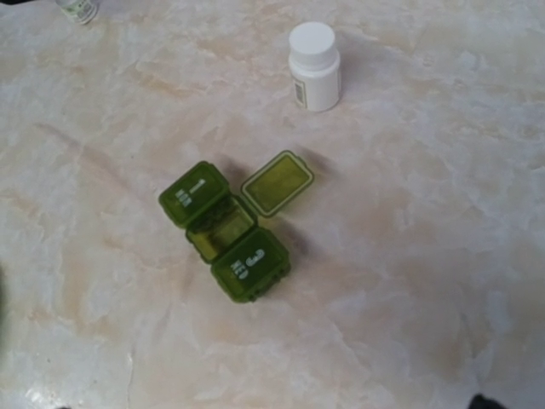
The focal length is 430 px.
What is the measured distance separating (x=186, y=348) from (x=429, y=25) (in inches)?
11.72

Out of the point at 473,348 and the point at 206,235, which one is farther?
the point at 206,235

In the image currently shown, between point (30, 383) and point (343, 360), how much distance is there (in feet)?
0.679

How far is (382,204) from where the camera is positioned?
10.59 inches

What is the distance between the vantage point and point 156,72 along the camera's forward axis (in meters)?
0.347

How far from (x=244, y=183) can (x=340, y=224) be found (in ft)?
0.211

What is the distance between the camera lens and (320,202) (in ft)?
0.908

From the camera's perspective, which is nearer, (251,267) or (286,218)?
(251,267)

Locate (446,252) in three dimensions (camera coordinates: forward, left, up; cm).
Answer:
(25.0, -10.8, -2.9)

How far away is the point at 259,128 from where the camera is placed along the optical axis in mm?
307

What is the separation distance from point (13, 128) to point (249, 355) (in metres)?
0.289

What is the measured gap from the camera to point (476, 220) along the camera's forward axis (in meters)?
0.254

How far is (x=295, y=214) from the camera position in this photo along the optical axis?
27.6 cm

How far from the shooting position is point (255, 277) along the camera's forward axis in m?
0.238

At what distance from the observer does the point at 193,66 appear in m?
0.342

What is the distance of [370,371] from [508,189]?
14.4cm

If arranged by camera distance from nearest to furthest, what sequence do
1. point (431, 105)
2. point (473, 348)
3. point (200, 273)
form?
point (473, 348) < point (200, 273) < point (431, 105)

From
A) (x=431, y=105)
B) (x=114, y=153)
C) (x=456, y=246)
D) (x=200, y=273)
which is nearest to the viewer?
(x=456, y=246)

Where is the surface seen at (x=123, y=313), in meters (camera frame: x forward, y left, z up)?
(0.269, 0.094, -0.070)

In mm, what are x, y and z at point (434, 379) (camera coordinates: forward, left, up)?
(223, -93, -97)

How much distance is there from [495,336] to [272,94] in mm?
222

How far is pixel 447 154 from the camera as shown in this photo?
275 mm

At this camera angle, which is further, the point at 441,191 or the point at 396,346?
the point at 441,191
